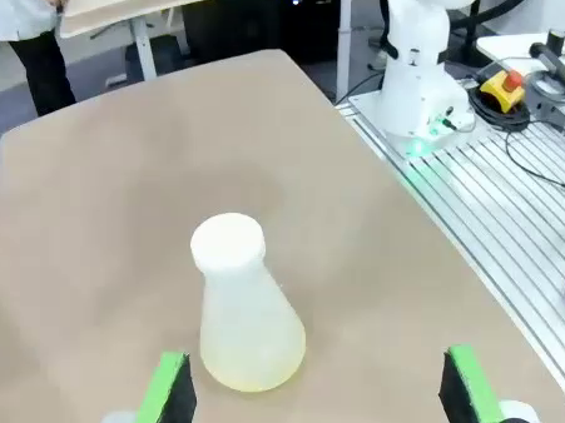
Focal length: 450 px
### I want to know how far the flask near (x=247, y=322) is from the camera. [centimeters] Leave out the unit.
34.4

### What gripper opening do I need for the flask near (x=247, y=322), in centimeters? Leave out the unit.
6.9

